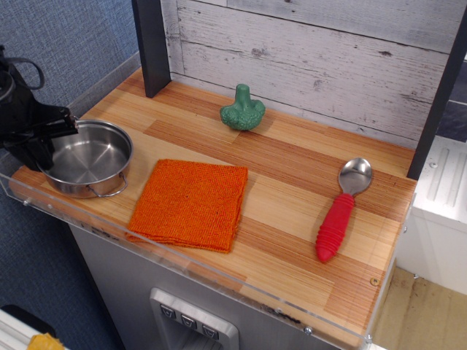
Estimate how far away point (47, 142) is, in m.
0.45
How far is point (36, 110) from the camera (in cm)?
43.2
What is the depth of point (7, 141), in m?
0.43
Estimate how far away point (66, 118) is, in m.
0.43
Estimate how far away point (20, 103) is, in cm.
41.0
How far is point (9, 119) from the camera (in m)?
0.41
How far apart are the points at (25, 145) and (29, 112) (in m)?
0.04
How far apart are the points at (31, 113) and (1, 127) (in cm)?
3.0
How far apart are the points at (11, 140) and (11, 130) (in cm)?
1.7
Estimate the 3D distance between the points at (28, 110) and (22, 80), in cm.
2.9
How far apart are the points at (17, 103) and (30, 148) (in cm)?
7.1
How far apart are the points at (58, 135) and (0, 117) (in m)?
0.06
